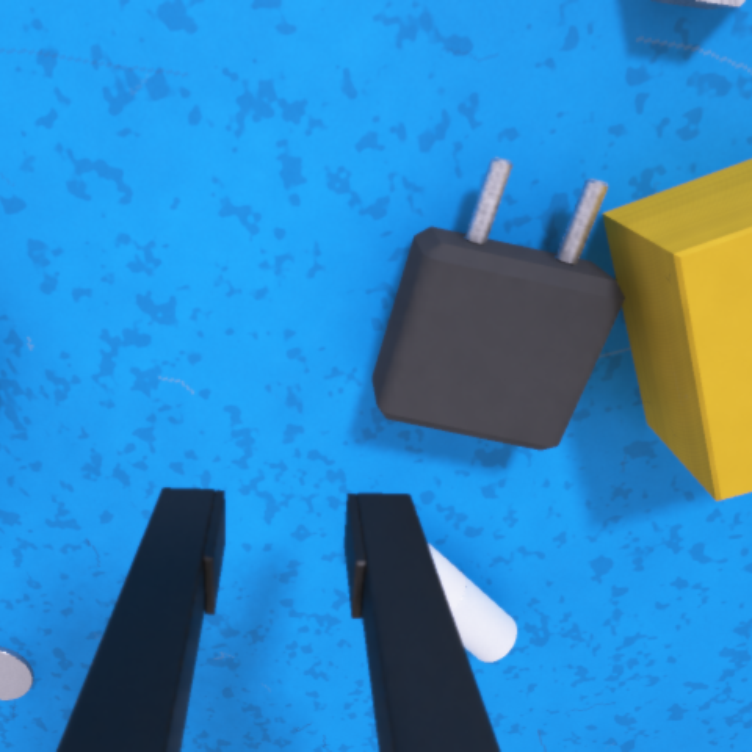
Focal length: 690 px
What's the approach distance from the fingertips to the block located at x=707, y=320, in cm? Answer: Approx. 3.0 centimeters.
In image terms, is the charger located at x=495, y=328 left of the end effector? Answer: No
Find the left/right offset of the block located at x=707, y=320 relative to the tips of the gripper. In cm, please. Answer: About 7.3 centimeters to the right.
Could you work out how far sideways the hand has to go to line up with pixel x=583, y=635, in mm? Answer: 84 millimeters to the right or so.
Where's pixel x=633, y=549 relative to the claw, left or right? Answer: For pixel x=633, y=549, it's right.
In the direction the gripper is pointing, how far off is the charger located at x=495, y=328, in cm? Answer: About 4.4 centimeters along the axis.
